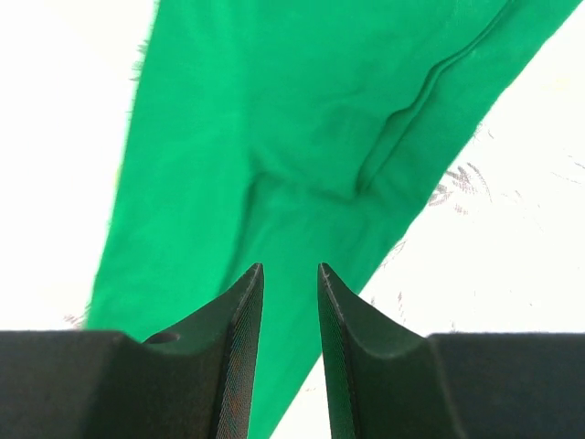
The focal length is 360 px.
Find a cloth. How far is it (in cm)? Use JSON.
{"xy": [297, 128], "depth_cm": 23.7}
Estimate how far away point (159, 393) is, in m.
0.04
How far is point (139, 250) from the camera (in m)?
0.31
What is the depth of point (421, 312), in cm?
24.6
